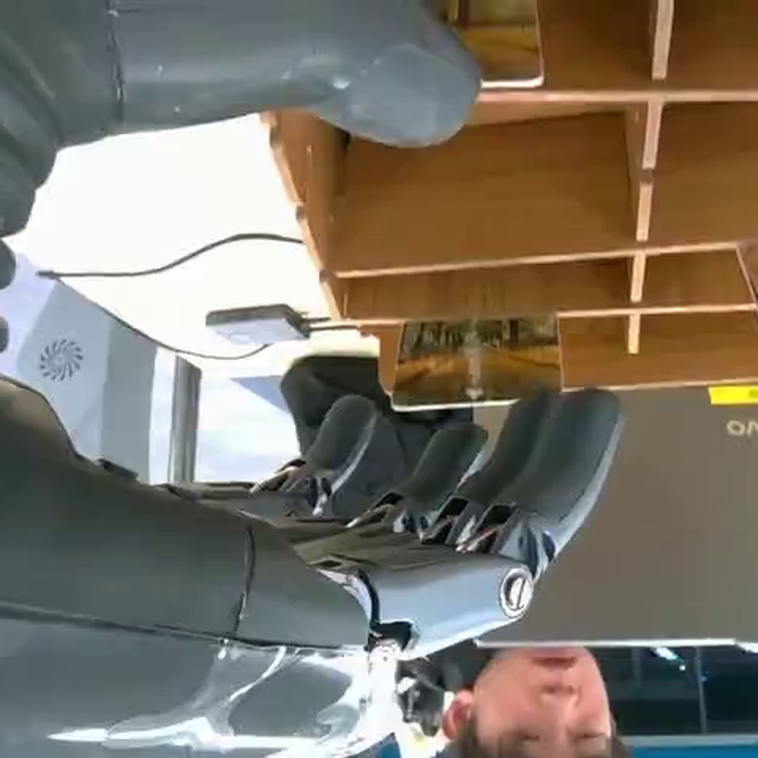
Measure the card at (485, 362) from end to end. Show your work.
True span ≈ 5.3 cm
Edges: (397, 366), (560, 360)
Span in the image = sqrt((560 - 397)^2 + (366 - 360)^2) = 163 px
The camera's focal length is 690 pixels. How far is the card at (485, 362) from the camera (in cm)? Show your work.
Distance = focal length * true span / span in the image = 690 * 5.3 / 163 = 22.4 cm
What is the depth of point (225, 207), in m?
0.374
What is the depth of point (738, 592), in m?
0.347
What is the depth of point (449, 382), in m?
0.220
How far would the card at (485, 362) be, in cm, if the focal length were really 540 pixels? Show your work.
Distance = focal length * true span / span in the image = 540 * 5.3 / 163 = 17.6 cm
